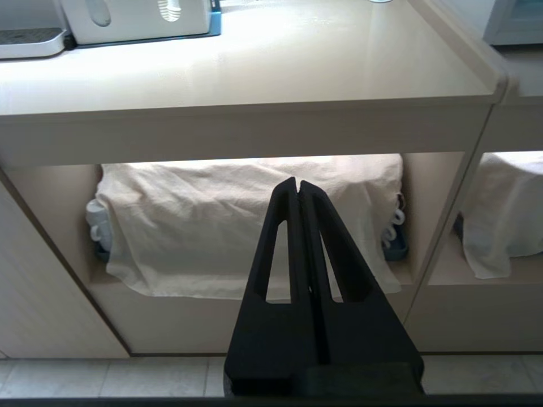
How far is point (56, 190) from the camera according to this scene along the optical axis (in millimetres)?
784

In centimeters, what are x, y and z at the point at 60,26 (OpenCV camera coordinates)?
(-44.1, -36.9, 76.1)

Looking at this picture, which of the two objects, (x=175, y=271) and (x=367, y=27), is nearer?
(x=367, y=27)

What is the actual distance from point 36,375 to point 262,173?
1004 mm

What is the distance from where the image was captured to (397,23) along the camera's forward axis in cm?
75.6

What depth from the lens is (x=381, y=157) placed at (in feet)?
2.829

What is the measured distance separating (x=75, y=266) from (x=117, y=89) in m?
0.472

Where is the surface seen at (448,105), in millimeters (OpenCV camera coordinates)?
(257, -142, 537)

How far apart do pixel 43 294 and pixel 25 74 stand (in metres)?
0.526

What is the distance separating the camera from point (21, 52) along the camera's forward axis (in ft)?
2.329

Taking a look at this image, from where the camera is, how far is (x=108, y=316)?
996 millimetres

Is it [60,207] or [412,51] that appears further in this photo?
[60,207]

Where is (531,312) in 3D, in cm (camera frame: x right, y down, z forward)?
(67.7, 28.3, 95.6)

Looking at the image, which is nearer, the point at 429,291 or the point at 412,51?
the point at 412,51

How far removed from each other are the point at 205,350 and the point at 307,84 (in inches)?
35.51

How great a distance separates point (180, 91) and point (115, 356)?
0.939 metres

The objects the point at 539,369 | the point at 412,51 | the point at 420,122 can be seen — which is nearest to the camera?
the point at 420,122

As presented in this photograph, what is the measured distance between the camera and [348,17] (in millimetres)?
798

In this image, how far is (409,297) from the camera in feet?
2.987

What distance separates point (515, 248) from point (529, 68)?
475 millimetres

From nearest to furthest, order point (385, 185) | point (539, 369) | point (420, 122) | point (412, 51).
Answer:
point (420, 122) < point (412, 51) < point (385, 185) < point (539, 369)

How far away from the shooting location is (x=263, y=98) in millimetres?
546

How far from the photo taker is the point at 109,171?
36.61 inches
